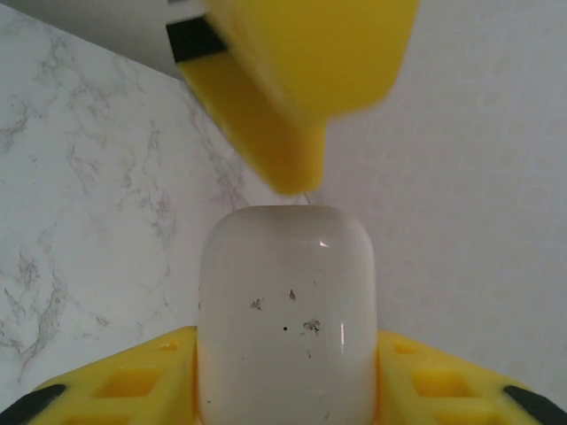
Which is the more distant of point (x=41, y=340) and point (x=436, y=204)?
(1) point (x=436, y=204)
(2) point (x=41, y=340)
(1)
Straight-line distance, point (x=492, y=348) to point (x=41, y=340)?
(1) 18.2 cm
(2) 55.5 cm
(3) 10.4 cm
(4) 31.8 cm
(2)
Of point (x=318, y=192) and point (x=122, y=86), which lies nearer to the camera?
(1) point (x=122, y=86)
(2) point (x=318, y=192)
(1)
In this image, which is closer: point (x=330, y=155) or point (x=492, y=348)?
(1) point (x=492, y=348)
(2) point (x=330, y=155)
(1)
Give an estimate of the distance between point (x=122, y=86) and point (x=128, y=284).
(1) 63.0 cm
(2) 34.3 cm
(2)
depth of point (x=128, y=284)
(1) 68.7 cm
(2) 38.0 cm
(2)
